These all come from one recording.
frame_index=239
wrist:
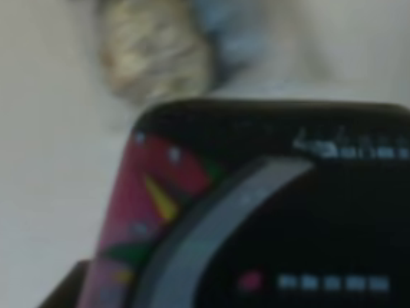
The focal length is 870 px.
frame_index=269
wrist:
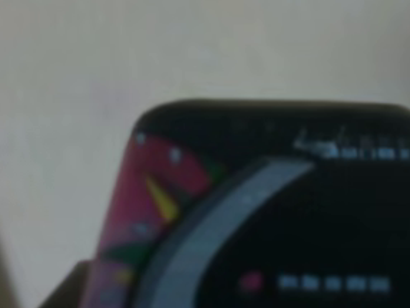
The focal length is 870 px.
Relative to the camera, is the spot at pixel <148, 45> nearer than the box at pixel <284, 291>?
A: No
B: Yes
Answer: A: No
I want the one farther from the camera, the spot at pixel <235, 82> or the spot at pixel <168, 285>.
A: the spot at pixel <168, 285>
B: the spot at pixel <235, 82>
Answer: B: the spot at pixel <235, 82>
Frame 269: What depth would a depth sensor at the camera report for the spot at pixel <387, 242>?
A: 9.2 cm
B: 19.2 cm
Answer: A: 9.2 cm
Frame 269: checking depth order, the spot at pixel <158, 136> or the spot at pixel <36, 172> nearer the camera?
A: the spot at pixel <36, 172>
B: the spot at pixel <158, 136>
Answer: B: the spot at pixel <158, 136>
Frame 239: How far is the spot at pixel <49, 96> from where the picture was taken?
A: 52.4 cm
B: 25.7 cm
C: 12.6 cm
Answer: B: 25.7 cm
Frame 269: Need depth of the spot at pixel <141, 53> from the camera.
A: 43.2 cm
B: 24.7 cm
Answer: B: 24.7 cm
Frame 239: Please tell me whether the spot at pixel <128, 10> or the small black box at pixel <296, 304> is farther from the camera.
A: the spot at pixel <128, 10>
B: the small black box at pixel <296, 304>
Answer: A: the spot at pixel <128, 10>
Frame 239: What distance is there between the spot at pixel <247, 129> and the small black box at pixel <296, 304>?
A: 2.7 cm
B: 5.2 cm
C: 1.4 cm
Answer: A: 2.7 cm
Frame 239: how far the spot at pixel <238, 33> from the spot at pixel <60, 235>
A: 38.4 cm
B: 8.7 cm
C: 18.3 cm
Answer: B: 8.7 cm
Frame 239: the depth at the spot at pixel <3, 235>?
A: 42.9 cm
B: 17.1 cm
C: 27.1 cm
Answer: C: 27.1 cm
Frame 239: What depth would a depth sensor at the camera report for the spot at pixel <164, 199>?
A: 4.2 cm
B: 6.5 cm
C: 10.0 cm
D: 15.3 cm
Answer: C: 10.0 cm
